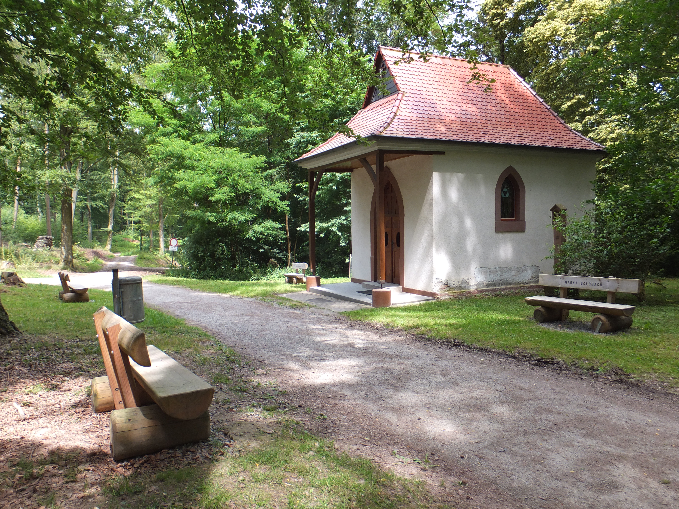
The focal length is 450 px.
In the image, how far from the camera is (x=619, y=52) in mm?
10266

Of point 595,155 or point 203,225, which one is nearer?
point 595,155

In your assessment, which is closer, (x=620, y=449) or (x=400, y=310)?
(x=620, y=449)

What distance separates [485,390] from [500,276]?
7.77 metres

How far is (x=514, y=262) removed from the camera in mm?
12312

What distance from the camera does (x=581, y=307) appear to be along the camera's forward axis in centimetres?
731

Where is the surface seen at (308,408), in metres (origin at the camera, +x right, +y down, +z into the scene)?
(-0.30, 1.49, 4.31)

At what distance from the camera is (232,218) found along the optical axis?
21.2m

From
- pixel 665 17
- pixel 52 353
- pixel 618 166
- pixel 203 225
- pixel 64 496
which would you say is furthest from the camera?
pixel 203 225

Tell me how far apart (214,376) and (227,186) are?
16914mm

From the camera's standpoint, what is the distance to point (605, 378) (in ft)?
17.0

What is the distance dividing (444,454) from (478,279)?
350 inches

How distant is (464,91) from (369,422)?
37.6 ft

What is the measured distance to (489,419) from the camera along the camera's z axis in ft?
13.4

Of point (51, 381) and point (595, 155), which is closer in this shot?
point (51, 381)

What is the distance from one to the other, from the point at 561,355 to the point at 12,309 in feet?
35.0

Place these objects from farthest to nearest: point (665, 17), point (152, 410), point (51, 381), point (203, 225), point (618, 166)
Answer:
point (203, 225)
point (618, 166)
point (665, 17)
point (51, 381)
point (152, 410)

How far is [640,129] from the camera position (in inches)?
453

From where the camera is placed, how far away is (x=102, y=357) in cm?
551

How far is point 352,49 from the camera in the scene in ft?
22.6

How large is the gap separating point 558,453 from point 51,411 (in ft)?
13.9

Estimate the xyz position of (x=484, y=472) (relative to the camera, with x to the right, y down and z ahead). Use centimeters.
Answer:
(103, 155, 316)

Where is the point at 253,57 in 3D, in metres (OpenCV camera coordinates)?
(-1.47, -3.34, 7.56)
